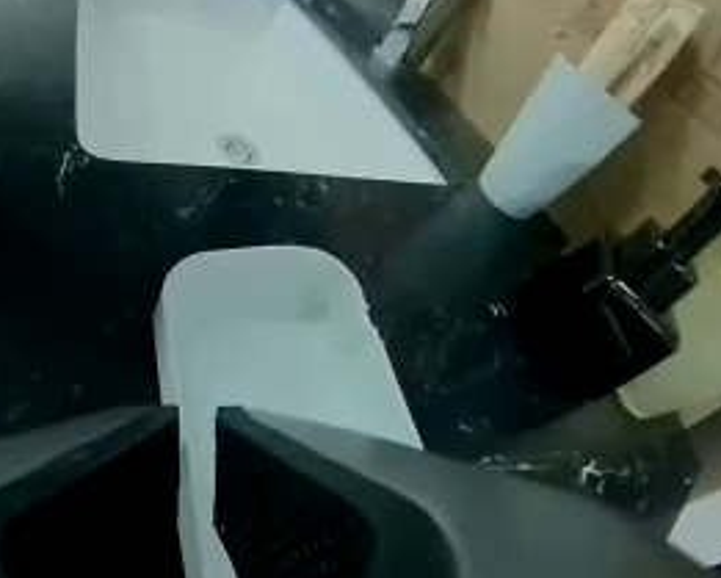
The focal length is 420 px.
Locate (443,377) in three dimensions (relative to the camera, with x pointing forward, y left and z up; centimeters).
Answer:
(21.1, -4.0, -4.2)

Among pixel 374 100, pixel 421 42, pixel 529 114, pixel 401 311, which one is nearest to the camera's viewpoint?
pixel 401 311

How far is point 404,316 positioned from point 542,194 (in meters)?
0.192

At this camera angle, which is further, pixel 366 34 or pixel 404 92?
pixel 366 34

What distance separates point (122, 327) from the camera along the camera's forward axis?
0.134 metres

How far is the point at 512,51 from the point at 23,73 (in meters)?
0.434

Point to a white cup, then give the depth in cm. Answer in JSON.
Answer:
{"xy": [551, 150], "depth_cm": 31.2}

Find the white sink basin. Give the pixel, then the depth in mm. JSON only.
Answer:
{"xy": [238, 64], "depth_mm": 305}

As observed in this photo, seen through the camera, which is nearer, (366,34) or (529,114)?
(529,114)

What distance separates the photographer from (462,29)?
0.437m

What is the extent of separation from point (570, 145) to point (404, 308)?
0.621 feet

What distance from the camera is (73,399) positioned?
0.112m

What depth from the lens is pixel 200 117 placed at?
236 mm

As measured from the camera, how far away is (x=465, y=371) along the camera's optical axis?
222mm

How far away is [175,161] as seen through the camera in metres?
0.198

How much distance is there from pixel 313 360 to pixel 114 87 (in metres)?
0.202

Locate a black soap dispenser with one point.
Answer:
[650,275]

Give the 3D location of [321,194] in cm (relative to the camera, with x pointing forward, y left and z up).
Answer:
(24.0, 2.1, 5.4)

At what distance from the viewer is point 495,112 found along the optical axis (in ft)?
1.413

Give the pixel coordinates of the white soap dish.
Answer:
(280,333)

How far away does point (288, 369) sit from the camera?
6.50 inches
